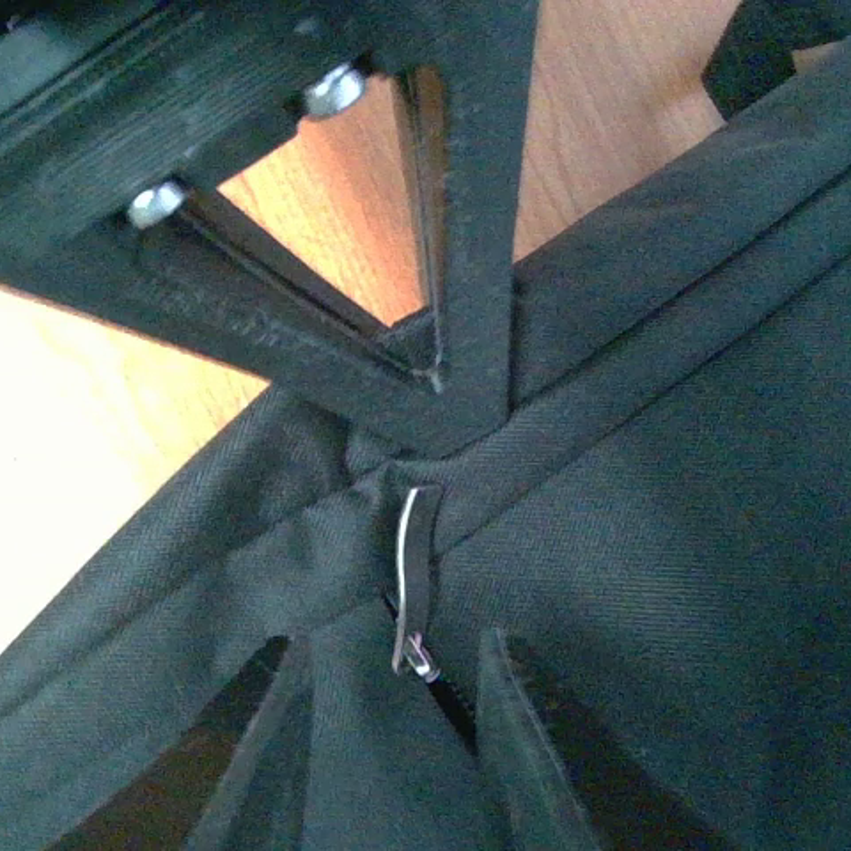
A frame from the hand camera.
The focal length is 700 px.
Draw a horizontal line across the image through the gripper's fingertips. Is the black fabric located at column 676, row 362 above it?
yes

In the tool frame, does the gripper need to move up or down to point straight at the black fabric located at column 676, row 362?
up

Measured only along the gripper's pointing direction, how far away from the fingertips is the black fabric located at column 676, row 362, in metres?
roughly 0.044 m

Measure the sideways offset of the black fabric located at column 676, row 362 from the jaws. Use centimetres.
4.9 cm right

